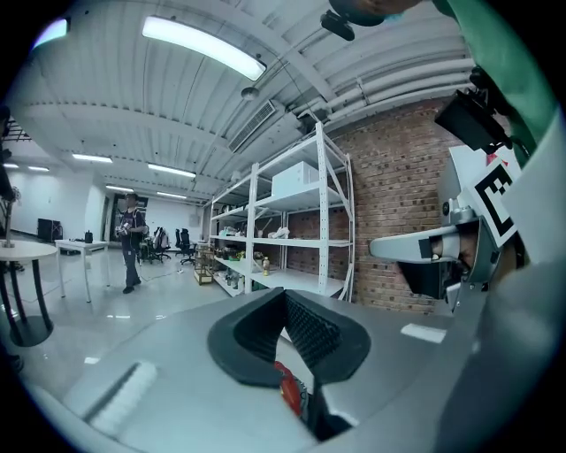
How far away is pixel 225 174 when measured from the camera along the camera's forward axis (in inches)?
146.84

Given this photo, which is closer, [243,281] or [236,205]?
[243,281]

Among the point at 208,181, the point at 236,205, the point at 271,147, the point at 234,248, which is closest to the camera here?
the point at 271,147

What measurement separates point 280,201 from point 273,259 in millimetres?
1129

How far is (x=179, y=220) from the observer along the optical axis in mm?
5055

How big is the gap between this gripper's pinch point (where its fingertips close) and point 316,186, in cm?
89.8

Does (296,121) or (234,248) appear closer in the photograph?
(296,121)

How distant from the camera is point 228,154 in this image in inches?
107.40

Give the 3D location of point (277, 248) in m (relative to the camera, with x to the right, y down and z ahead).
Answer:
(-0.063, 0.394, 2.093)

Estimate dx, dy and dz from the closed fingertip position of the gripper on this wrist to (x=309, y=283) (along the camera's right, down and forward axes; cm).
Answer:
(26.0, 52.7, 109.6)

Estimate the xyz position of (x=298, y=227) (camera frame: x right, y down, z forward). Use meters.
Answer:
(0.237, 0.060, 1.817)

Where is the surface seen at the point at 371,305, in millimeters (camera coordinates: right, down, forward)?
(891, 810, 1040)

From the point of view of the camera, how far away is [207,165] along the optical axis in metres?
3.108

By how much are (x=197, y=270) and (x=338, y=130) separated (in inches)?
147.96

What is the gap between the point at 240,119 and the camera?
1782 mm

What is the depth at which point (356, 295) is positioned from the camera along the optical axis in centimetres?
116.9

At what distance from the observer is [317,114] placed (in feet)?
4.683

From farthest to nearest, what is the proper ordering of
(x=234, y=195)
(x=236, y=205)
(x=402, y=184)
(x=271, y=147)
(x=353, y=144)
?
1. (x=236, y=205)
2. (x=234, y=195)
3. (x=271, y=147)
4. (x=353, y=144)
5. (x=402, y=184)

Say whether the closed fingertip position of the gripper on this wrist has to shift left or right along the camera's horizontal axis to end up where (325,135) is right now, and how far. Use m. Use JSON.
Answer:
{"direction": "right", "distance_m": 0.360}

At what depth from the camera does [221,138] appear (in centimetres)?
213.8

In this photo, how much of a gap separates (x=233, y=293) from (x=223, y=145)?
256.8 centimetres

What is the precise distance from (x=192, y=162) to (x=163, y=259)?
3563 millimetres

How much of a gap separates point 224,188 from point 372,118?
4243 mm

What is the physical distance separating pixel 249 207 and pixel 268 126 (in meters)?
1.243

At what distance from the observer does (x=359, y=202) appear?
1272 millimetres

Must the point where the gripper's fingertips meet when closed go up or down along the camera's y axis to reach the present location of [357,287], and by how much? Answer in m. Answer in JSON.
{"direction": "down", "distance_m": 0.607}

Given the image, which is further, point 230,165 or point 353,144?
point 230,165
